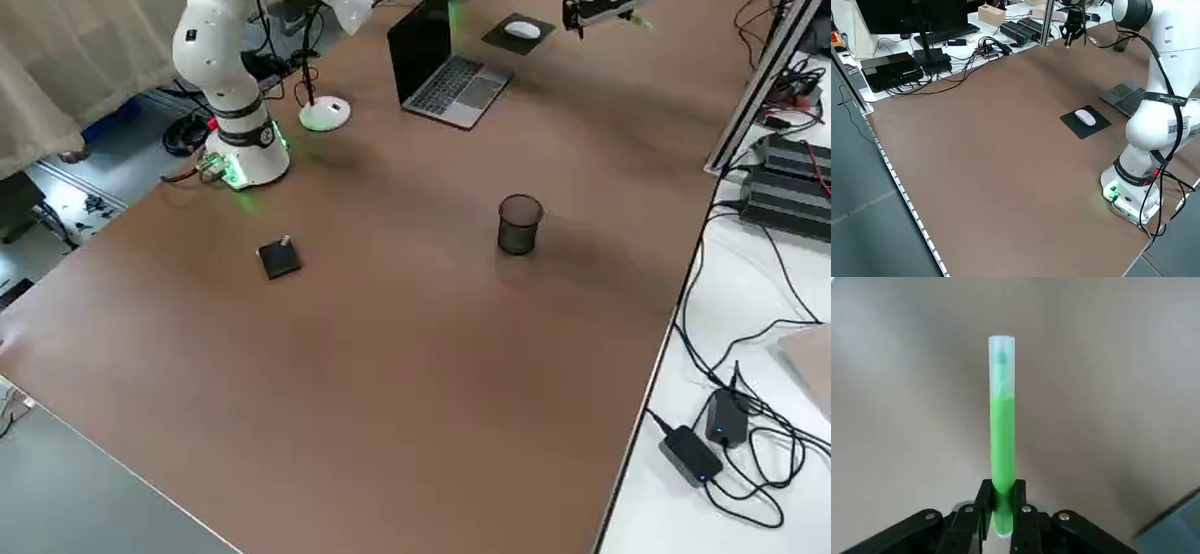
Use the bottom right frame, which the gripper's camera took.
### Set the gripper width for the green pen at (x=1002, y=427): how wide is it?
Around 15 mm across.

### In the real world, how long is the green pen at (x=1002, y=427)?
It's about 124 mm long.

